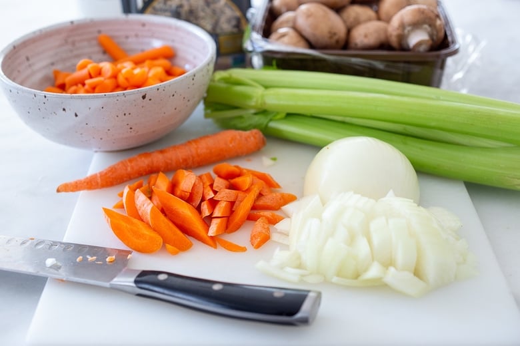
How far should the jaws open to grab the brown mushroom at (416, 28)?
2.0 in
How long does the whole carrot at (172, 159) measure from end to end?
6.8 in
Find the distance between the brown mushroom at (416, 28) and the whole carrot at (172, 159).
9.8 in
